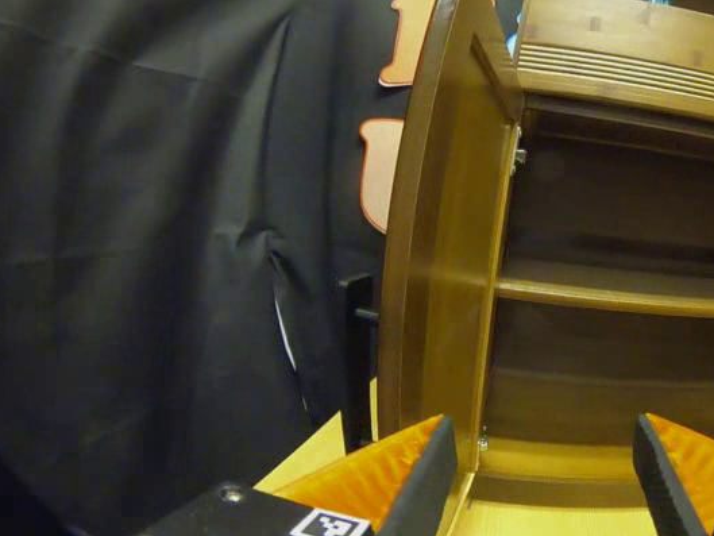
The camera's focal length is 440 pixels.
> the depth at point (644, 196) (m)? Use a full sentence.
The camera is separated from point (644, 196) by 0.59 metres.
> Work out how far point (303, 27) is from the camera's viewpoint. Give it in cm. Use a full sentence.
Looking through the camera, point (303, 27) is about 93 centimetres away.
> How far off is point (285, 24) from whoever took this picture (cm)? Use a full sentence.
Seen from the camera, point (285, 24) lies at a depth of 92 centimetres.
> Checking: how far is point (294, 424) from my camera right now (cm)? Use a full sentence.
In camera coordinates, point (294, 424) has a depth of 111 centimetres.
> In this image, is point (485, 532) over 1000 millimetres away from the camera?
no
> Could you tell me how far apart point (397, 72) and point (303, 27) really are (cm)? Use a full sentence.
The real-world distance between point (397, 72) and point (303, 27) is approximately 29 centimetres.
